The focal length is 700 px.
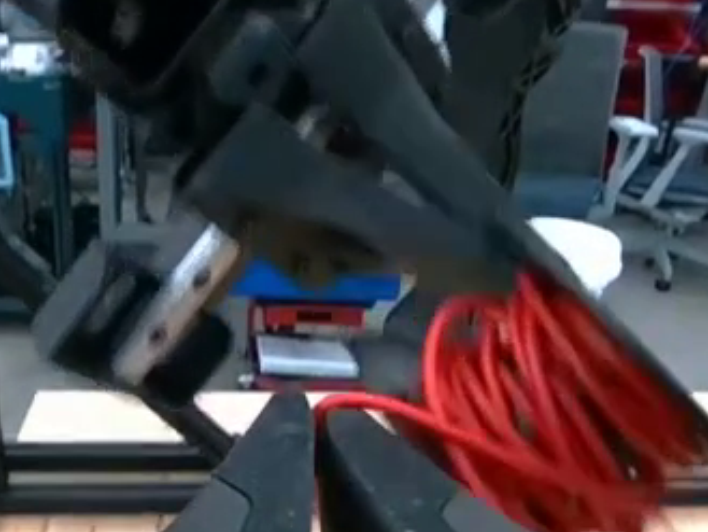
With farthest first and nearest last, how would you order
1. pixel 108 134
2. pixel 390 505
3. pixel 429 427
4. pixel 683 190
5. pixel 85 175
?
pixel 683 190 → pixel 85 175 → pixel 108 134 → pixel 429 427 → pixel 390 505

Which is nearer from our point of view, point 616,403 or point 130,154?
point 616,403

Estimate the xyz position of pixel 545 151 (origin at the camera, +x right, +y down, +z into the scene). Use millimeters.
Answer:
(730, -441, 2893)

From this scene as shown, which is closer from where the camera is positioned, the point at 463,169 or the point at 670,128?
the point at 463,169

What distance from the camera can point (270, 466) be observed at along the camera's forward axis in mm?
76

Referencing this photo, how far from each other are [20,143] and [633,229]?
2959 mm

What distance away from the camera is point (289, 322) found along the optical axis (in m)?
2.089

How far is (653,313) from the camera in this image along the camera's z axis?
10.191ft

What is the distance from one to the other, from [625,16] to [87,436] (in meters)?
4.397

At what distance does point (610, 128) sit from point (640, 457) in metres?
2.917

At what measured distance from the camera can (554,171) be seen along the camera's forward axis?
2.907 metres

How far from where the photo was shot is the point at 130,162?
262.4cm

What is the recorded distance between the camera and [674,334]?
9.544 feet

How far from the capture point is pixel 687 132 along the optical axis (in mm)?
3258

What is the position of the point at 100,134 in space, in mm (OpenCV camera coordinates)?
(-817, -422, 2161)

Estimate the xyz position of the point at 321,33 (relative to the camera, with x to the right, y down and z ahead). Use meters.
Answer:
(-0.008, -0.052, 0.159)

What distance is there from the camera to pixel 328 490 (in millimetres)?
86

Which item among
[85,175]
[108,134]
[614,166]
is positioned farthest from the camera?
[614,166]

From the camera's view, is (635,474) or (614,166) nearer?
(635,474)

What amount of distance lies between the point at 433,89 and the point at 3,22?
2.235 m

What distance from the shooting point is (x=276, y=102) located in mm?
168

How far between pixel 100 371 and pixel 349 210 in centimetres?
8.5

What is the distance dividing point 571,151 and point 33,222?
2052 millimetres
